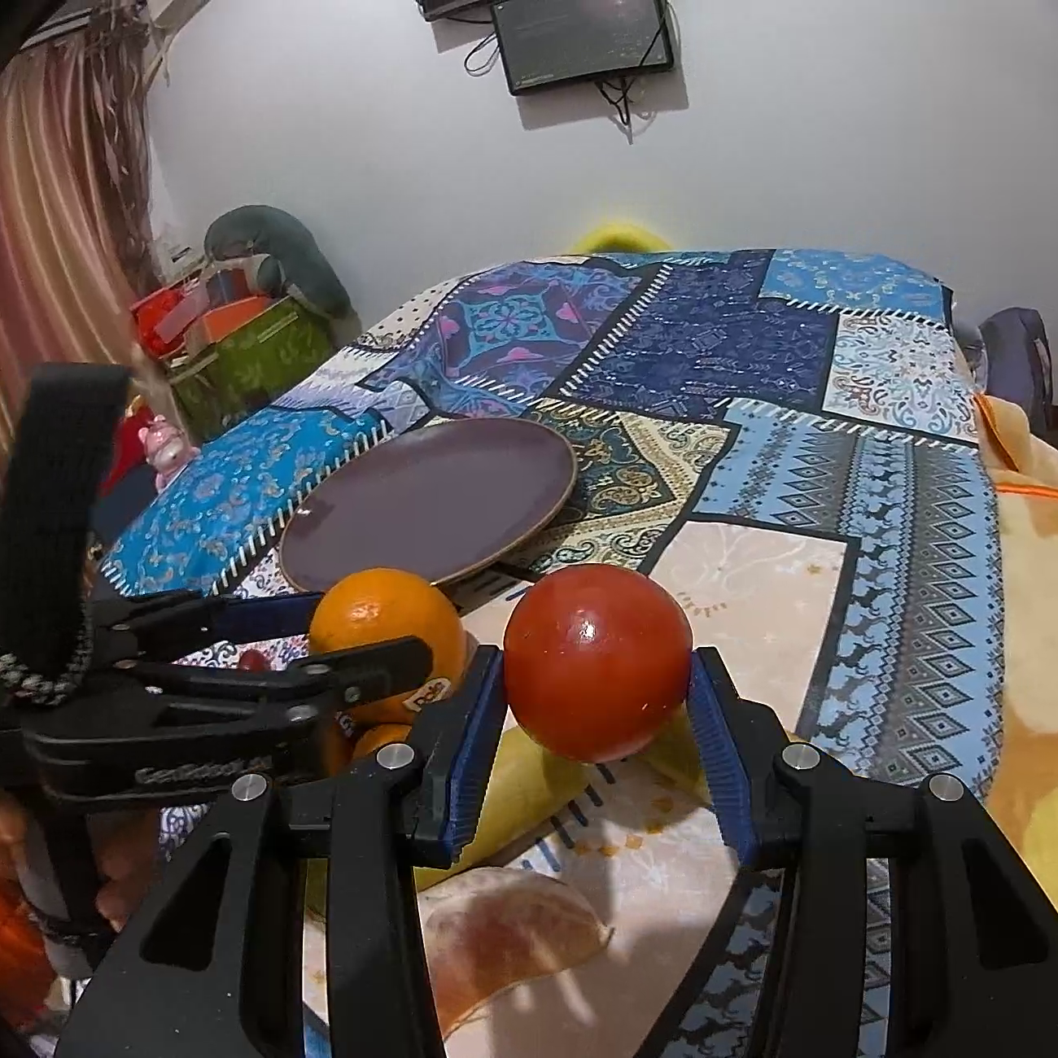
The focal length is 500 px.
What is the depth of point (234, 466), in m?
0.346
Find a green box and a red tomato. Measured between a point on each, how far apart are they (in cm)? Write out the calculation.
Green box: pixel (233, 376), depth ≈ 112.4 cm
Red tomato: pixel (596, 640), depth ≈ 10.5 cm
Gap in the image plane ≈ 114.4 cm
Depth gap = 112.4 - 10.5 = 101.9 cm
Straight-line distance = sqrt(gap in the image plane^2 + depth gap^2) = sqrt(114.4^2 + 101.9^2) = 153.2 cm
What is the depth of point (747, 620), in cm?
21.1
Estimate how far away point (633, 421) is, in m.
0.369
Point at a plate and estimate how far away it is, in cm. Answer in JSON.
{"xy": [437, 501], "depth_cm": 31.8}
